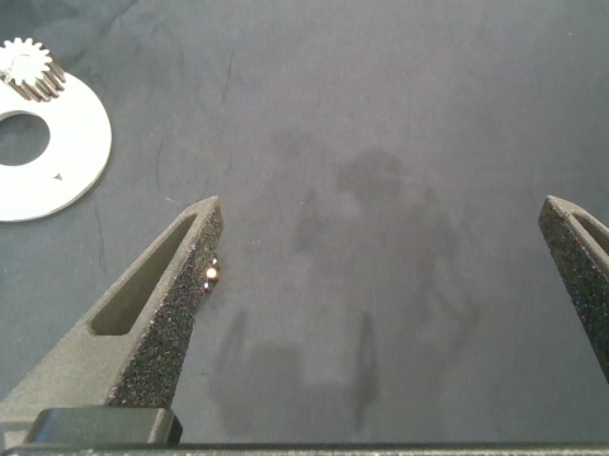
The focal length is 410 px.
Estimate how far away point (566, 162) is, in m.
0.428
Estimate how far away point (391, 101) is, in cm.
41.0
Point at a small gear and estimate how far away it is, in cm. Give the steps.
Pixel: (28, 70)
Opposite edges: (14, 89), (45, 48)
Span in pixels = √((45 − 14)² + (89 − 48)²) = 51 px
Real span ≈ 4.0 cm
Distance from the camera = focal length × real span ÷ span in pixels = 410 × 4.0 ÷ 51 = 32.2 cm
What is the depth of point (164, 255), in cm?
10.0
